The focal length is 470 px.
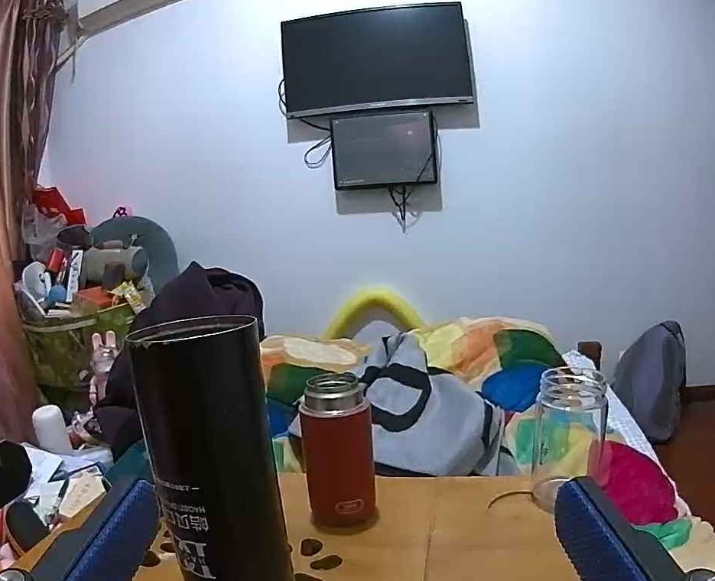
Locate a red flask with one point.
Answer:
(337, 450)

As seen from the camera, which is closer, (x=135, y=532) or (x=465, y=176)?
(x=135, y=532)

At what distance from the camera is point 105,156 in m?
2.014

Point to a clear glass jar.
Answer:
[570,431]

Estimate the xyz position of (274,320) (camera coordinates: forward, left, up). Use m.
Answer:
(2.025, 0.357, -0.128)

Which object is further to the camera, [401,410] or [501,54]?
[501,54]

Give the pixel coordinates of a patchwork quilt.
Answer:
[463, 362]

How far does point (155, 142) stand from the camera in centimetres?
196.1

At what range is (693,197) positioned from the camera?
160.8cm

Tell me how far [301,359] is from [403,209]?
984mm

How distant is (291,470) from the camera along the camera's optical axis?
0.687 m

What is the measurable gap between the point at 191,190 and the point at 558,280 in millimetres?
1594

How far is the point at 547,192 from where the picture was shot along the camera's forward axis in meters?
1.734

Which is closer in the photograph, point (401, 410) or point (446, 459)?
point (446, 459)

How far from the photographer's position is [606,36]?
5.127 feet

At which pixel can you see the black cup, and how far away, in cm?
(219, 492), 19.0 cm

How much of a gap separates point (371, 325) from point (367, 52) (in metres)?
1.116

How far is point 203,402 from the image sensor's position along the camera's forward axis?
0.187 meters

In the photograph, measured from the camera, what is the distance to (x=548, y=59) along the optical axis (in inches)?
64.23

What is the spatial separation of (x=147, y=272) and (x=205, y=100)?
0.795 meters

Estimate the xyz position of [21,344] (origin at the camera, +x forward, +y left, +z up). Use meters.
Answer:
(1.674, 1.466, -0.188)
